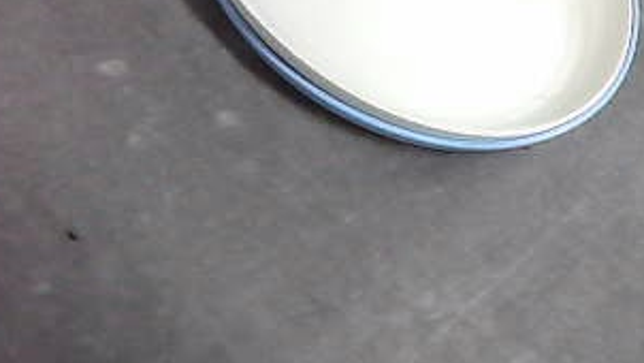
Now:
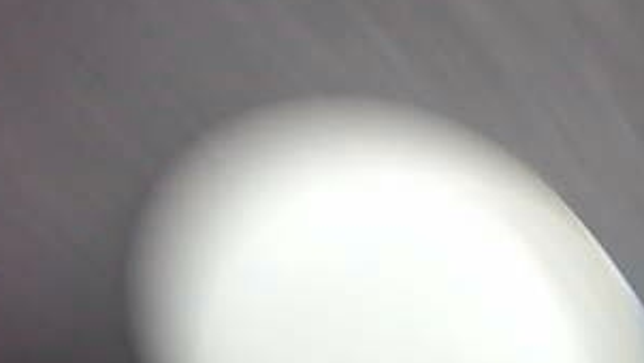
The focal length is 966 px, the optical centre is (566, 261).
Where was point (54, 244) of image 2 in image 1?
out of view
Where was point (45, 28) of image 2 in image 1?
out of view
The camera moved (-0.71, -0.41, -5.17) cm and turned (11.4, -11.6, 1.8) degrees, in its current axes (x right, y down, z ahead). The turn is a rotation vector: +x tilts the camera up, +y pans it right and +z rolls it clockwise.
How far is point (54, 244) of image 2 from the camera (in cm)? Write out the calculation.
Match in image 1: out of view, so can't triangulate
Depth by eye ≈ 42.1 cm
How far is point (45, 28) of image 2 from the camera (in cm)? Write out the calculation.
Match in image 1: out of view, so can't triangulate
Depth by eye ≈ 49.1 cm
